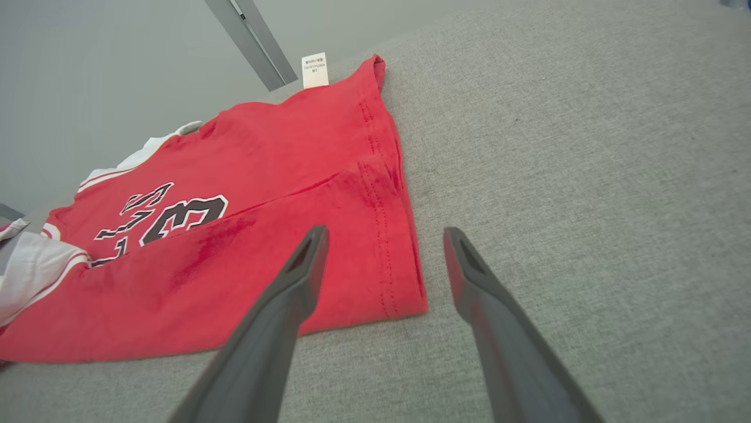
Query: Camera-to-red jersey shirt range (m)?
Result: approx. 0.189 metres
